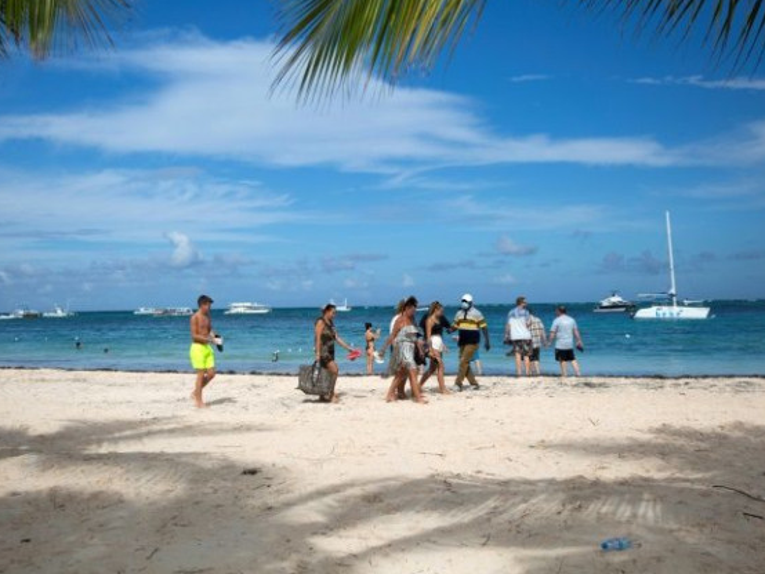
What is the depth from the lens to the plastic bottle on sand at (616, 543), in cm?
459.0
